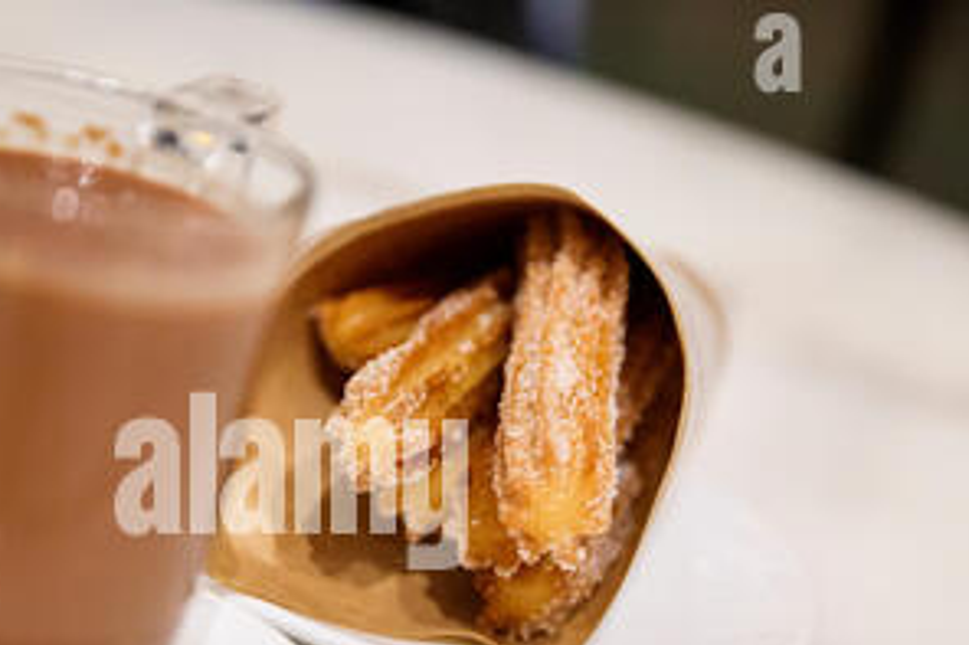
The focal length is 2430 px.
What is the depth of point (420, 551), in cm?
49.2
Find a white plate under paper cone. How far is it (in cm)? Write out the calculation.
Pixel: (646, 633)
Endpoints: (247, 607), (810, 600)
Apparent size = sqrt((810 - 247)^2 + (607 - 600)^2) = 563 px
True size ≈ 11.1 cm
Depth = focal length * true size / apparent size = 2430 * 11.1 / 563 = 47.9 cm
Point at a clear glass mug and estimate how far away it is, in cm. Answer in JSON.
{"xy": [21, 404], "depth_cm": 37.4}
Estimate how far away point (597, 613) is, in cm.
47.1
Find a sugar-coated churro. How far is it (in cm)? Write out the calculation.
Pixel: (561, 387)
Endpoints: (551, 558), (574, 211)
Apparent size = sqrt((574 - 551)^2 + (558 - 211)^2) = 348 px
True size ≈ 6.6 cm
Depth = focal length * true size / apparent size = 2430 * 6.6 / 348 = 46.1 cm
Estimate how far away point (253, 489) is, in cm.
50.3
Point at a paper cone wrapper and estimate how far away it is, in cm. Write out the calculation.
Pixel: (315, 387)
Endpoints: (296, 610), (597, 211)
Apparent size = sqrt((597 - 296)^2 + (610 - 211)^2) = 500 px
True size ≈ 10.2 cm
Depth = focal length * true size / apparent size = 2430 * 10.2 / 500 = 49.6 cm
